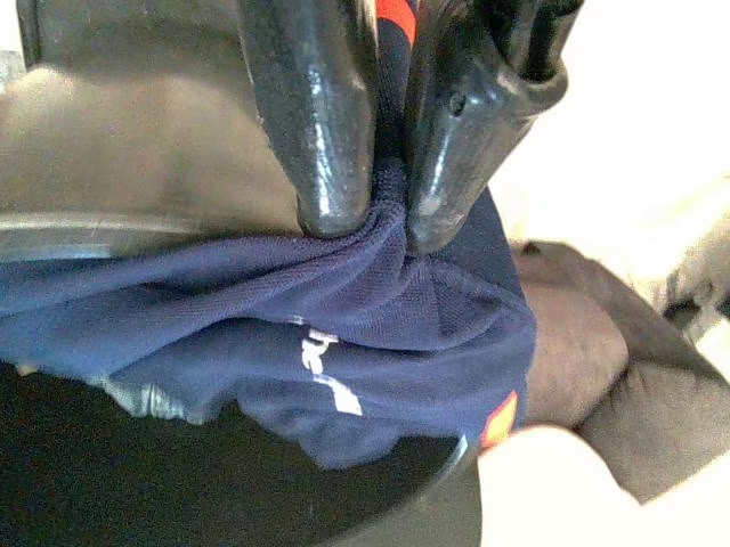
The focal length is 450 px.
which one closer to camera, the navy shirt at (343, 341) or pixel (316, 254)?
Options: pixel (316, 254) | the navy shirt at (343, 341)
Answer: pixel (316, 254)
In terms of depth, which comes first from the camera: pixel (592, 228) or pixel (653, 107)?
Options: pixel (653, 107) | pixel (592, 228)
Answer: pixel (653, 107)
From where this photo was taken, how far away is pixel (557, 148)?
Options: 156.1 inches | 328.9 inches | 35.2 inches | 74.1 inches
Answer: 35.2 inches
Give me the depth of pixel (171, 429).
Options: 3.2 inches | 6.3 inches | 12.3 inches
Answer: 12.3 inches
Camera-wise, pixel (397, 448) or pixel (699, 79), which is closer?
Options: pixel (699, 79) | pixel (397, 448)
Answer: pixel (397, 448)
